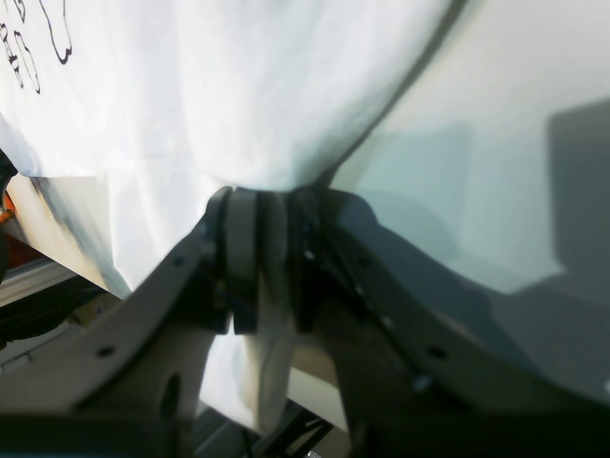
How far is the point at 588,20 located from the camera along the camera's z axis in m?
0.060

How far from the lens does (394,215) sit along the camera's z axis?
9.9cm

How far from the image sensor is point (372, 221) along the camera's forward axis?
0.330 feet

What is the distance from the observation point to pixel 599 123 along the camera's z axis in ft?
0.211

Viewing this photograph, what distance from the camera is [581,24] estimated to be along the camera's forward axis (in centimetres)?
6.1

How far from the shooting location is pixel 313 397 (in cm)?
15.8

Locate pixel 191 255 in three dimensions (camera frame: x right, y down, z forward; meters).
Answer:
(-0.027, 0.006, 0.083)

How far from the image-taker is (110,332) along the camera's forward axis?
0.200 feet

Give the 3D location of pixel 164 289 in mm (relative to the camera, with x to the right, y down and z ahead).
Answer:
(-30, 13, 72)

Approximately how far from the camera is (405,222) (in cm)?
9.8

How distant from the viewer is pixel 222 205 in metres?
0.097

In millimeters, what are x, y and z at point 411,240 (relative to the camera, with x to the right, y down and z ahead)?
(29, 3, 98)
